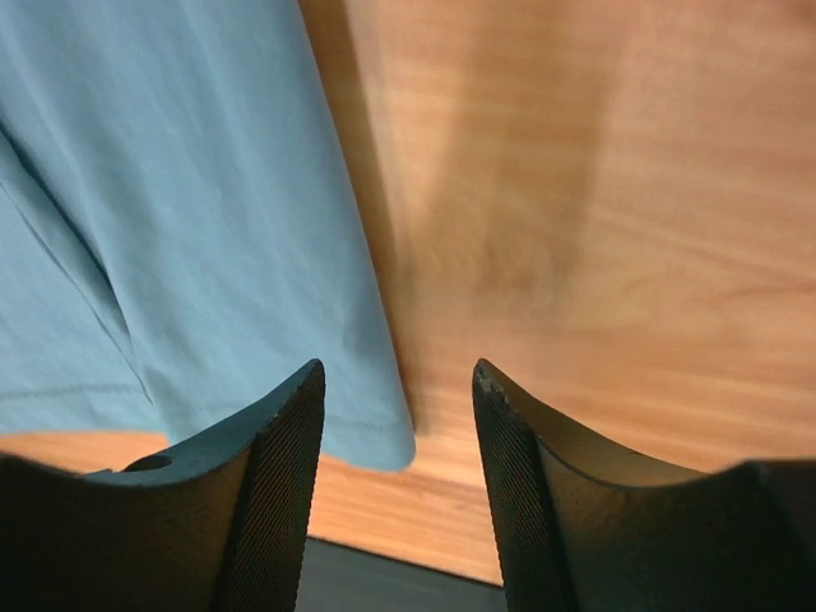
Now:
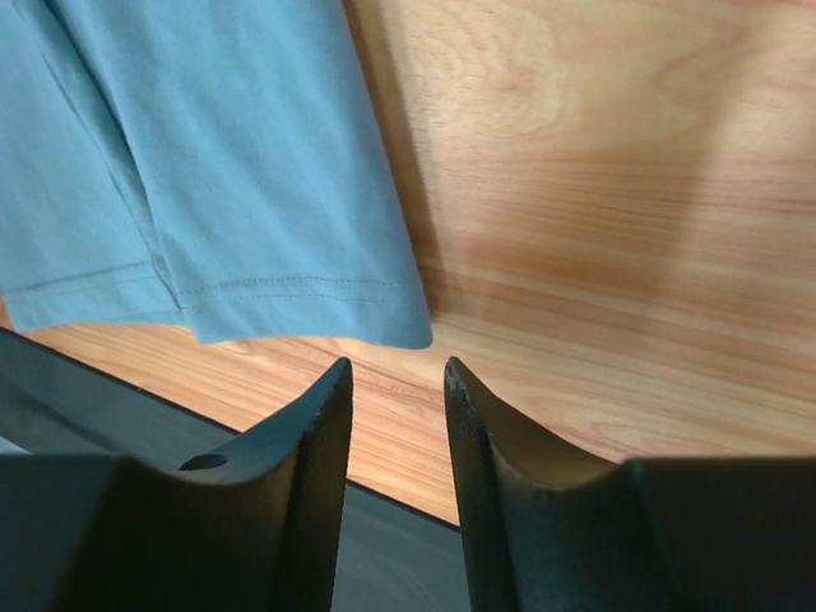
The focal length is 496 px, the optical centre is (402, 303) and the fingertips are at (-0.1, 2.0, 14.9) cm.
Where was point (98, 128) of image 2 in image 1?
[86, 279]
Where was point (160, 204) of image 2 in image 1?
[146, 342]
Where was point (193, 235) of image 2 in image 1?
[182, 368]
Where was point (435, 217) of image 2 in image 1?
[422, 357]
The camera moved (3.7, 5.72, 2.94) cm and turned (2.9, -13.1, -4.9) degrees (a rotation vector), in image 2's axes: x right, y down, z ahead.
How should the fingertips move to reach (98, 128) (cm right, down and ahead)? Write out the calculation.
Match in image 1: (86, 279)
Lens distortion: small
Corrected for the turn = (86, 279) rotated by (-2.9, 13.1, 4.9) degrees = (229, 286)
Shift in y = 286 - 128 = 158 px
Pixels from centre = 286 - 303 = -17 px
Depth = (focal length * move down - pixels from centre * move ahead) / shift = (496 * 5.72 - (-17) * 2.94) / 158 = (2837.12 - (-49.98)) / 158 = 2887.1 / 158 = 18.3 cm
Right of the camera ~ -11.4 cm
Down from the camera ~ -6.6 cm
Offset = (right, down, depth) - fingertips = (-11.4, -6.6, 18.3) - (-0.1, 2.0, 14.9) = (-11.3, -8.6, 3.4) cm
Between the fingers? no
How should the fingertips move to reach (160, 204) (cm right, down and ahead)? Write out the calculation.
Match in image 1: (146, 342)
Lens distortion: small
Corrected for the turn = (146, 342) rotated by (-2.9, 13.1, 4.9) degrees = (273, 347)
Shift in y = 347 - 204 = 143 px
Pixels from centre = 347 - 303 = 44 px
Depth = (focal length * move down - pixels from centre * move ahead) / shift = (496 * 5.72 - 44 * 2.94) / 143 = (2837.12 - 129.36) / 143 = 2707.76 / 143 = 18.9 cm
Right of the camera = (x - centre x) * depth / focal length = (160 - 402) * 18.9 / 496 = -9.2 cm
Down from the camera = (y - centre y) * depth / focal length = (204 - 303) * 18.9 / 496 = -3.8 cm
Offset = (right, down, depth) - fingertips = (-9.2, -3.8, 18.9) - (-0.1, 2.0, 14.9) = (-9.1, -5.8, 4.0) cm
Between the fingers? no
